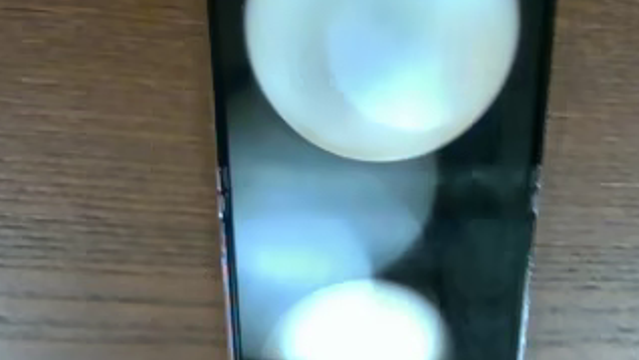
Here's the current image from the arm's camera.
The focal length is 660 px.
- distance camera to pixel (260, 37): 5.4 inches
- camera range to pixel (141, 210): 6.1 inches
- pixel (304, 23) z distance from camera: 5.4 inches
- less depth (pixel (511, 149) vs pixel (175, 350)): Pixel (511, 149)
